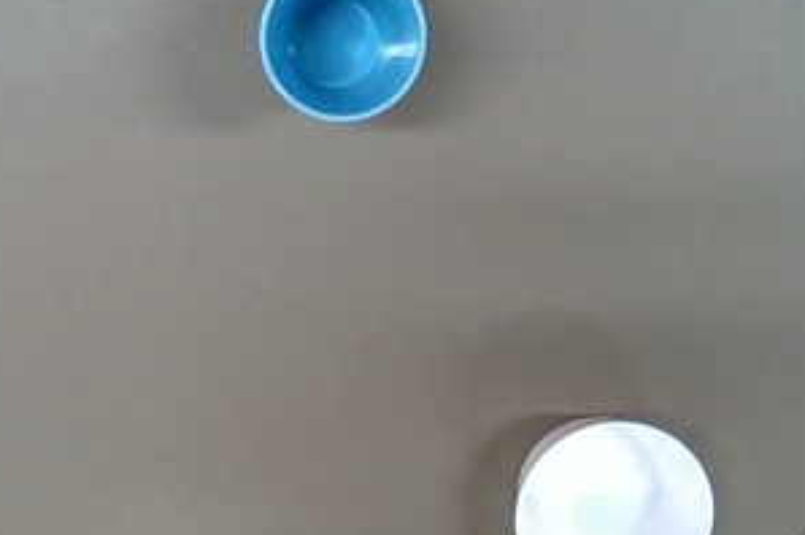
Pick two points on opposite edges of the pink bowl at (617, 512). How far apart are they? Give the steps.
True size ≈ 12.4 cm
Edge pixels: (514, 514), (714, 514)
Size in the image = 714 − 514 = 200 px
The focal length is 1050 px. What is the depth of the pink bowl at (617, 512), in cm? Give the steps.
Distance from the camera = focal length × true size / size in the image = 1050 × 12.4 / 200 = 65.1 cm
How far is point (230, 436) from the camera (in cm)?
66.4
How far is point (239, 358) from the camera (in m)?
0.656
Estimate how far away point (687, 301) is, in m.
0.649
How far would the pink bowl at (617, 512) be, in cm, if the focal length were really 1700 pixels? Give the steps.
Distance from the camera = focal length × true size / size in the image = 1700 × 12.4 / 200 = 105.4 cm
